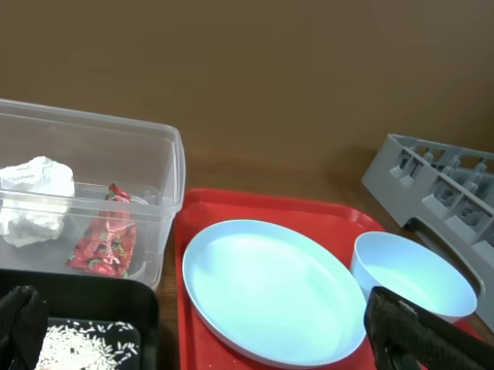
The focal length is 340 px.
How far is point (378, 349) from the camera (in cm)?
8.8
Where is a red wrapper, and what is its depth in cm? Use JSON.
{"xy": [101, 256], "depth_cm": 31.9}
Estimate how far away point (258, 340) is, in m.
0.288
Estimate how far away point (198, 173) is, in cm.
54.6
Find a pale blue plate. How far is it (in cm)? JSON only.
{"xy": [275, 293], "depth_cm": 34.1}
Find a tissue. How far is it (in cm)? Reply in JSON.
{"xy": [31, 220], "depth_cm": 31.9}
